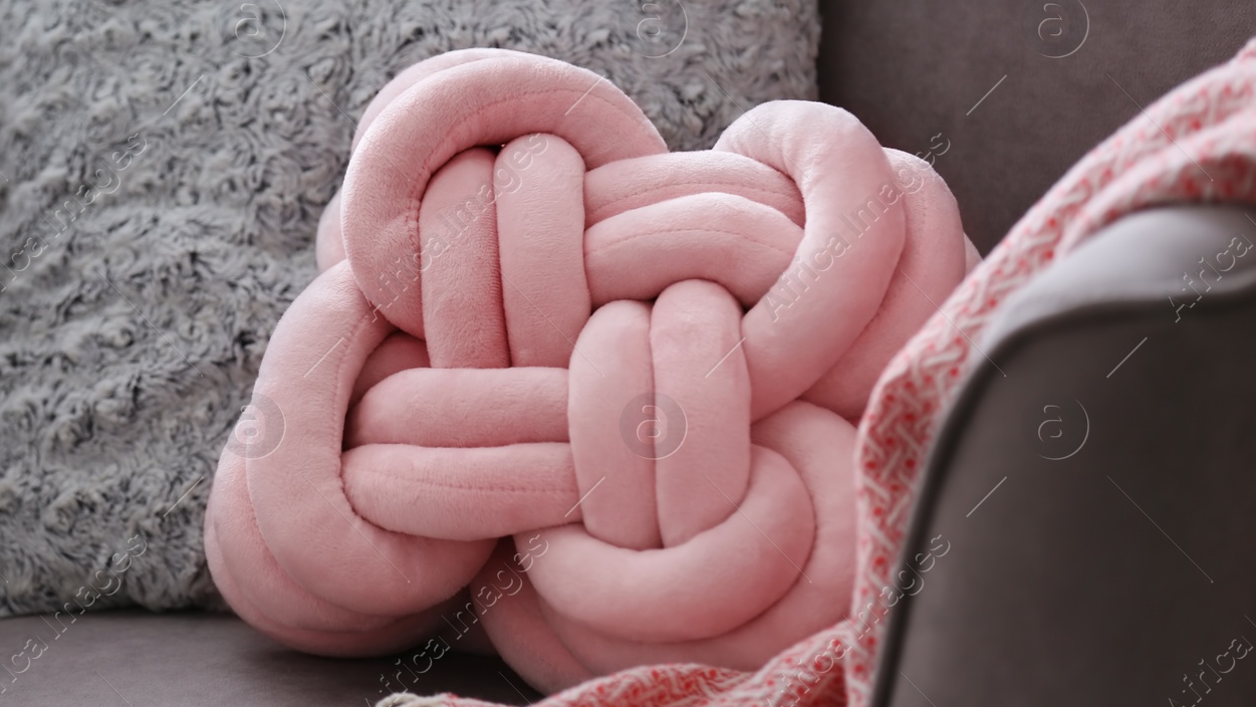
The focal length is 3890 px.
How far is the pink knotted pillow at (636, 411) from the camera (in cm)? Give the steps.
Edge pixels: (757, 106), (544, 693)
Real span: about 25.1 cm
Span in the image = sqrt((757 - 544)^2 + (693 - 106)^2) = 624 px
Depth = focal length * real span / span in the image = 3890 * 25.1 / 624 = 156.5 cm
